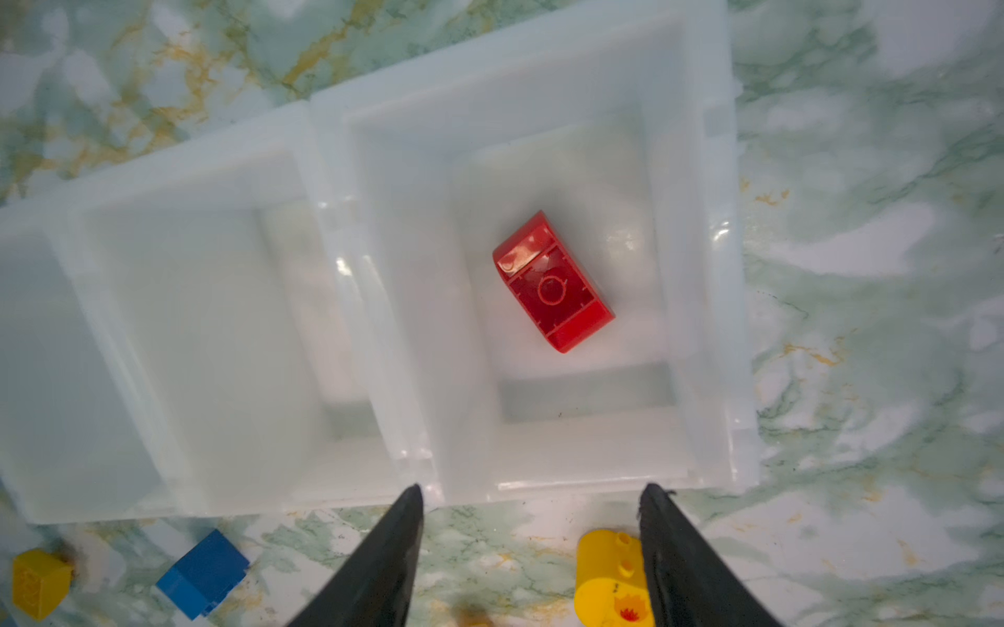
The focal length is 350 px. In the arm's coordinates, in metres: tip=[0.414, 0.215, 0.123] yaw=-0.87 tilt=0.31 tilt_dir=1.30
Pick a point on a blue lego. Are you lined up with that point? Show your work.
Blue lego: pixel (207, 573)
Spot straight below the gripper: (558, 359)
Offset right in the picture ≈ -0.266 m
Offset up in the picture ≈ -0.174 m
Picture right, in the arm's axes = (cos(yaw), sin(yaw)) = (cos(-0.87), sin(-0.87)) = (0.645, -0.764)
Picture up, in the arm's axes = (-sin(yaw), cos(yaw)) = (0.764, 0.645)
Move = offset right · picture right + offset up · picture up = -0.266 · (0.645, -0.764) + (-0.174) · (0.764, 0.645) = (-0.305, 0.091) m
Goal = tip + move = (0.414, 0.215) + (-0.305, 0.091) = (0.109, 0.306) m
Length of the move = √((-0.305)² + 0.091²) = 0.318 m
Lined up (within 0.02 m)? 0.318 ≥ 0.02, so no
